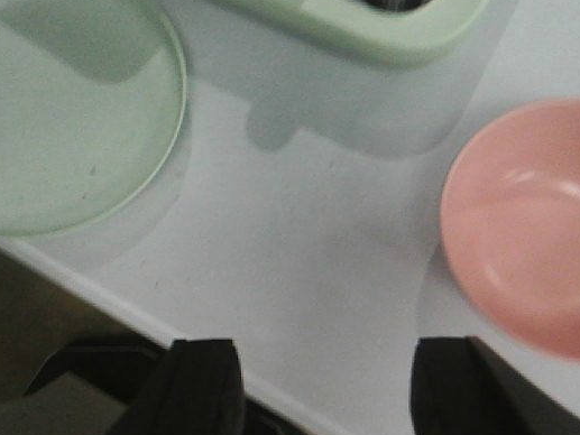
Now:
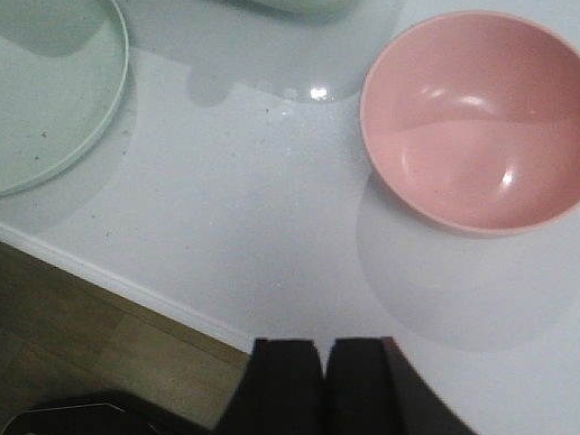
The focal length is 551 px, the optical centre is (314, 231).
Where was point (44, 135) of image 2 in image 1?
[93, 171]
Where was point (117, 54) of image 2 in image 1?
[174, 81]
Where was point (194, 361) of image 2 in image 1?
hidden
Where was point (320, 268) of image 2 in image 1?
[372, 345]
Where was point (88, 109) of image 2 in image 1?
[140, 143]
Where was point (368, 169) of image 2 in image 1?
[434, 242]
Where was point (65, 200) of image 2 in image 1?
[112, 242]
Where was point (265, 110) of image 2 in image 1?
[328, 159]
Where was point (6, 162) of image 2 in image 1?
[53, 195]
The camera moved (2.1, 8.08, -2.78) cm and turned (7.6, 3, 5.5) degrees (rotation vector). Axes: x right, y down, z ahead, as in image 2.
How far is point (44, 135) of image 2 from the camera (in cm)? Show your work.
In image 1: (93, 171)
Lens distortion: small
With the camera's turn undone = (93, 171) rotated by (-7.6, -3, -5.5) degrees = (58, 267)
Parallax in y = 267 - 135 = 132 px
Pixels from centre = 267 - 231 = 36 px
Depth = (focal length * move down - pixels from centre * move ahead) / parallax = (551 * 8.08 - 36 * (-2.78)) / 132 = (4452.08 - (-100.08)) / 132 = 4552.16 / 132 = 34.5 cm
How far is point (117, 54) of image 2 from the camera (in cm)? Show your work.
In image 1: (174, 81)
Lens distortion: small
With the camera's turn undone = (174, 81) rotated by (-7.6, -3, -5.5) degrees = (137, 171)
Parallax in y = 171 - 54 = 117 px
Pixels from centre = 171 - 231 = -60 px
Depth = (focal length * move down - pixels from centre * move ahead) / parallax = (551 * 8.08 - (-60) * (-2.78)) / 117 = (4452.08 - 166.8) / 117 = 4285.28 / 117 = 36.6 cm
